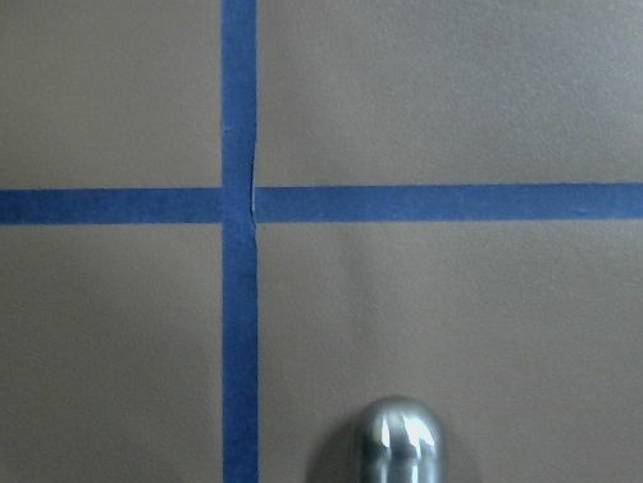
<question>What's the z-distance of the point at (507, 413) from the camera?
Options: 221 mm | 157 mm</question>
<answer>157 mm</answer>
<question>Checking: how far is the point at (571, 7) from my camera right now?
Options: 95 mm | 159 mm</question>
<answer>159 mm</answer>
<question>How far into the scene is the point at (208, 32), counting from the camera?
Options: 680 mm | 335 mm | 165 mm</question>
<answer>165 mm</answer>
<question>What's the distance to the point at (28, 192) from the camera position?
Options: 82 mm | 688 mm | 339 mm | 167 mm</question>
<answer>167 mm</answer>
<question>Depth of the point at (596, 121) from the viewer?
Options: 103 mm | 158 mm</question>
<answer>158 mm</answer>
